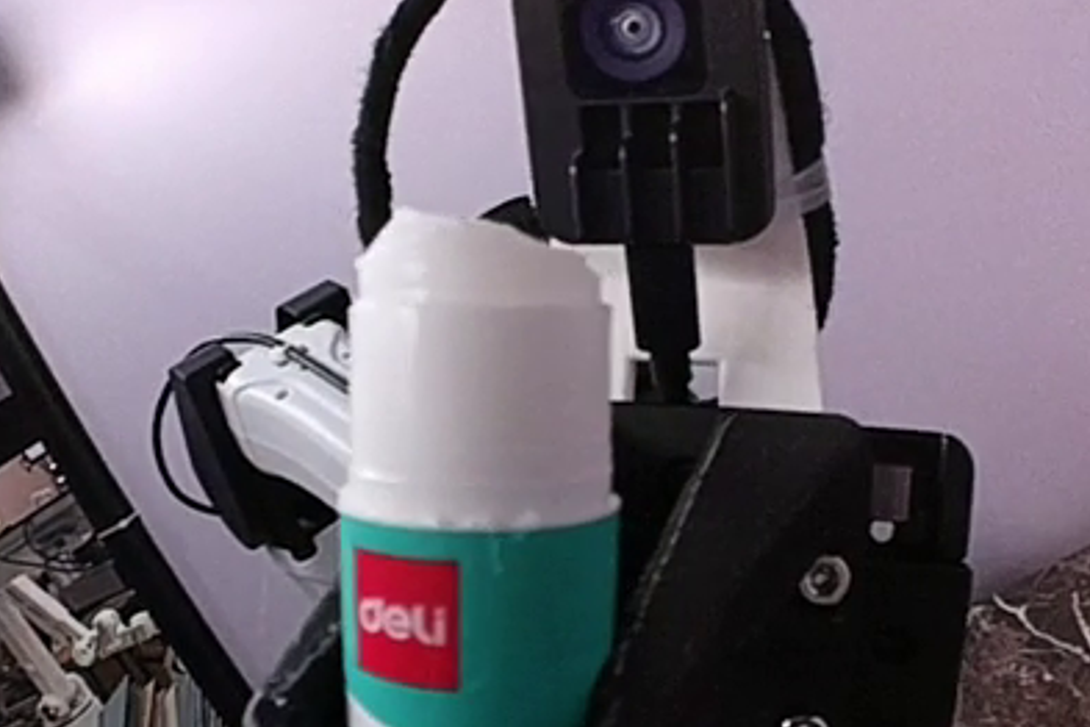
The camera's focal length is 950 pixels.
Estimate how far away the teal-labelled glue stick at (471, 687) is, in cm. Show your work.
Real size ≈ 1.9 cm
Edges: (352, 692), (593, 683)
Apparent size = √((593 - 352)² + (692 - 683)²) = 241 px
Distance from the camera = focal length × real size / apparent size = 950 × 1.9 / 241 = 7.5 cm
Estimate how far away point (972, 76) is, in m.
0.61
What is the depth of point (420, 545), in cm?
7.1
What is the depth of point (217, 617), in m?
0.83
